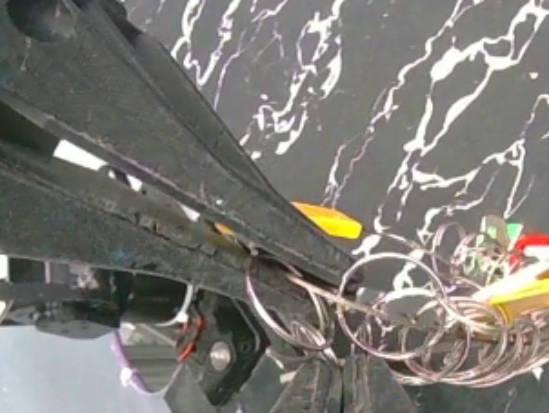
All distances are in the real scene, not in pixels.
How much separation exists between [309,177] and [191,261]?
1.128 feet

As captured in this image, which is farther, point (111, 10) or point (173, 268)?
point (111, 10)

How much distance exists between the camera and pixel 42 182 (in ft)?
0.394

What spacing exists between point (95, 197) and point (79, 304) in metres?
0.340

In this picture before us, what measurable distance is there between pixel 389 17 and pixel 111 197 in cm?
34.7

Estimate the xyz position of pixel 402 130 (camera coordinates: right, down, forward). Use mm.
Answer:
(76, -45, 421)

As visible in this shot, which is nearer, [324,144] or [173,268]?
[173,268]

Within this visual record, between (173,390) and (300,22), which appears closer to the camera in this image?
(300,22)

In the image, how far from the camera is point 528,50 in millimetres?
367

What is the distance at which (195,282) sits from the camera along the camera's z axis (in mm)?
136

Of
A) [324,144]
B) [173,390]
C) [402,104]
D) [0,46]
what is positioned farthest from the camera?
[173,390]

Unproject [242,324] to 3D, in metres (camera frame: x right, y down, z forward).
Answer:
(-0.021, 0.082, 0.497)

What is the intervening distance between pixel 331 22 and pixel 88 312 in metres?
0.241

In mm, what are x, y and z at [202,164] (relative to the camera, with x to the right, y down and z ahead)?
(-12, -7, 128)

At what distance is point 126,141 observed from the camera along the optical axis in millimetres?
122

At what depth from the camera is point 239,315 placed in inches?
19.69

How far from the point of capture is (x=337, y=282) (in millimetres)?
146

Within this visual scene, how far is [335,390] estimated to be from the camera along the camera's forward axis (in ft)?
0.402

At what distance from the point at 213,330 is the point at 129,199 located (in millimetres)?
398

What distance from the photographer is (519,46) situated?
372 millimetres

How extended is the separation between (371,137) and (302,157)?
0.059 metres

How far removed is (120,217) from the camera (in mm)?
126

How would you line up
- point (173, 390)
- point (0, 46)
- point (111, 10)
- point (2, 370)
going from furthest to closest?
point (2, 370) → point (173, 390) → point (111, 10) → point (0, 46)
